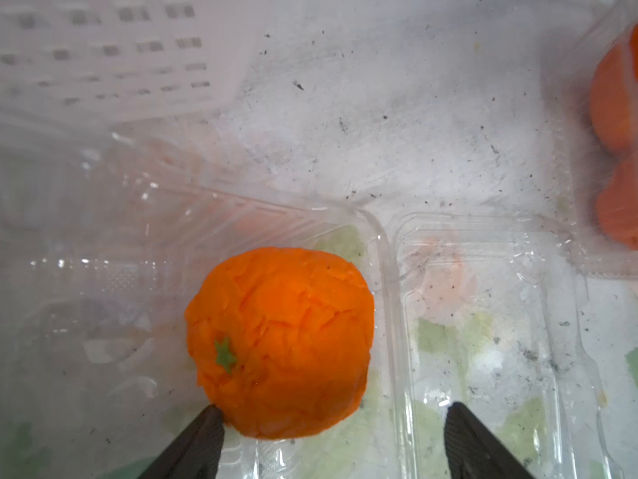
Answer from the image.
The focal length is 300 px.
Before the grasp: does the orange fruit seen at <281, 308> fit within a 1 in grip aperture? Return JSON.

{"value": false}

